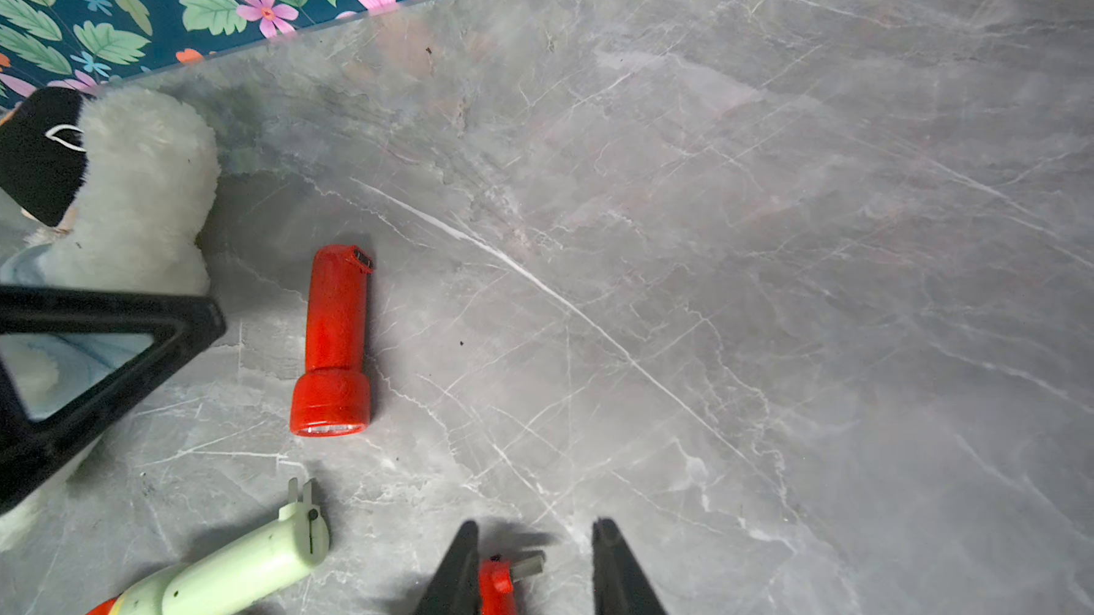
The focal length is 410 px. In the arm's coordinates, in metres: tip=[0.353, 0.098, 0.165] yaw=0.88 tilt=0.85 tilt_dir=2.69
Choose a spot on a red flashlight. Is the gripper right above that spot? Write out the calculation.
Red flashlight: at (332, 390)
Going straight down, the gripper lands at: (598, 503)
Error right in the image ≈ -0.154 m
Error up in the image ≈ 0.057 m
Image right, in the arm's axes = (cos(yaw), sin(yaw)) = (cos(0.88), sin(0.88)) = (0.637, 0.771)
Image up, in the arm's axes = (-sin(yaw), cos(yaw)) = (-0.771, 0.637)
Move = error right × image right + error up × image up = -0.154 × (0.637, 0.771) + 0.057 × (-0.771, 0.637) = (-0.142, -0.082) m
Target = tip + move = (0.353, 0.098) + (-0.142, -0.082) = (0.211, 0.016) m
Length of the move = √((-0.142)² + (-0.082)²) = 0.164 m
Lined up (within 0.02 m)? 0.164 ≥ 0.02, so no
